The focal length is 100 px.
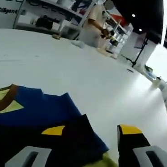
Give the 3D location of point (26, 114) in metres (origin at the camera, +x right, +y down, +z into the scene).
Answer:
(-0.098, 0.050, 0.135)

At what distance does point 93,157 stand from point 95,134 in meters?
0.044

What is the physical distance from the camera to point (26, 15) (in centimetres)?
124.5

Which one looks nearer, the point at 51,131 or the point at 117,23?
the point at 51,131

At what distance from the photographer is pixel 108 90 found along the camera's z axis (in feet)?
1.153

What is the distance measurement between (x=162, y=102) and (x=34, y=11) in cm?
286.7

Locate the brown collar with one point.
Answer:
[8,99]

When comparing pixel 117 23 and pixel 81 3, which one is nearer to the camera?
pixel 81 3

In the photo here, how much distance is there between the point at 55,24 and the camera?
1.763 meters

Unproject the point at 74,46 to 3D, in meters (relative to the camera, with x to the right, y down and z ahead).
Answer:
(-0.083, -0.311, 0.771)

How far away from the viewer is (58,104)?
0.186 metres

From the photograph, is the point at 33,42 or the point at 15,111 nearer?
the point at 15,111

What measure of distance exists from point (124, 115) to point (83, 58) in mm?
411

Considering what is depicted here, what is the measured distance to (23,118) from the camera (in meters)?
0.126

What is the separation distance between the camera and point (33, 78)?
0.741 ft

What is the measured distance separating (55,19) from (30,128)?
2808mm

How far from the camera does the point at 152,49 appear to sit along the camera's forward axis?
170.05 inches

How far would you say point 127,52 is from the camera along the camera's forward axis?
460.0 centimetres
